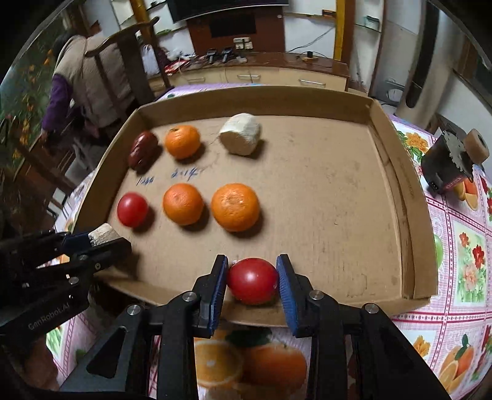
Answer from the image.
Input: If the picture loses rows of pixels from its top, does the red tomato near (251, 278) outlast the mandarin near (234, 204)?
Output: Yes.
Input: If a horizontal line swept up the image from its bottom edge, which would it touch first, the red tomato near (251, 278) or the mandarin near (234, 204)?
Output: The red tomato.
